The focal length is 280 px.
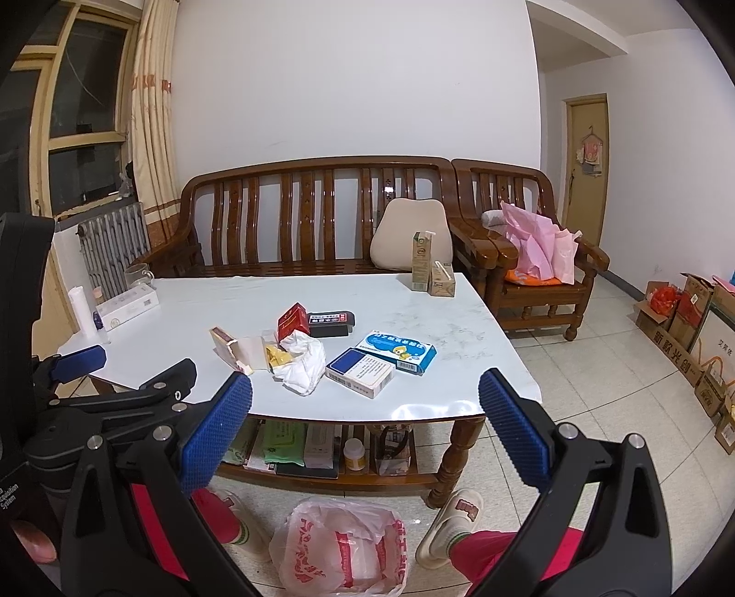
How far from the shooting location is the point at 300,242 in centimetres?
150.6

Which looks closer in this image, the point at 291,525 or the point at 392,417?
the point at 392,417

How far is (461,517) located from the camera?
49.5cm

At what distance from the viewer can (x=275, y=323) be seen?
542 mm

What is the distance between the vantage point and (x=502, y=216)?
4.517 ft

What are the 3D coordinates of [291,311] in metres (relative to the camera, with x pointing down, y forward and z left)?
(0.031, 0.508, 0.141)

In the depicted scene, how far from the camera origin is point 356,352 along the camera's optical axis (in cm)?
42.3

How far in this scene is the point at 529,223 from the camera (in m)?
1.091

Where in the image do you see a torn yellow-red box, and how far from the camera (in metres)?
[230, 349], 0.382 metres

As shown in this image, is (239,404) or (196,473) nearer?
(196,473)

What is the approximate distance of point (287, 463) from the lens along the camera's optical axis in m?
0.559

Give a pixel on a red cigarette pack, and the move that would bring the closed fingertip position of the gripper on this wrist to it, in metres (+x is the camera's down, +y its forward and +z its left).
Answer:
(293, 321), offset (0.010, 0.347, 0.130)

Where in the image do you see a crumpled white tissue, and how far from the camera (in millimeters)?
[303,360], 389 millimeters

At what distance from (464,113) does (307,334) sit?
5.234 ft

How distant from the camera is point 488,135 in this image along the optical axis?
1.403 metres

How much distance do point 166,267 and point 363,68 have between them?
61.93 inches

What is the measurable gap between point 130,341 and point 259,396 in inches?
15.14

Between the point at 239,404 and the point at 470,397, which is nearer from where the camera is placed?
the point at 239,404

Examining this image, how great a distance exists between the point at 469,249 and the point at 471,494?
2.965ft

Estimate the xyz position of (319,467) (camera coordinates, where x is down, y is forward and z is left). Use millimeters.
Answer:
(397, 558, 112)
